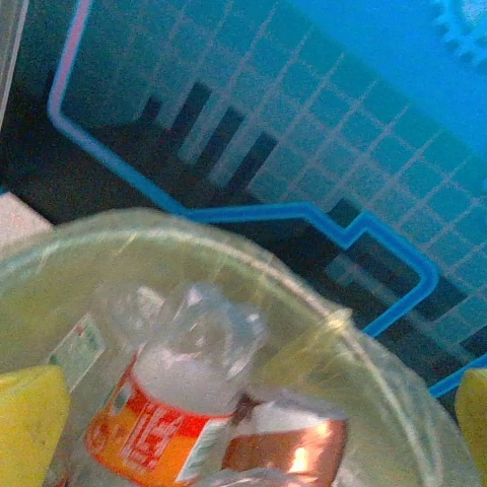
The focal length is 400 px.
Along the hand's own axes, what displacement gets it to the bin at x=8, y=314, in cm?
It's 11.5cm to the left, 3.6cm down and 7.4cm forward in the gripper's frame.
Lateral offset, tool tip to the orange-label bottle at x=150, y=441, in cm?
Best guess: 4.7cm to the left.
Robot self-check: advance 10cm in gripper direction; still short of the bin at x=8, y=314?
no
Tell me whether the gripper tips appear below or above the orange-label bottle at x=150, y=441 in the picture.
In the picture, the gripper tips are above the orange-label bottle at x=150, y=441.
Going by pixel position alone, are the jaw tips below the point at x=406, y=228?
Yes.
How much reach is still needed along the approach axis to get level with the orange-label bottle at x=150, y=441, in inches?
It's 1.7in.
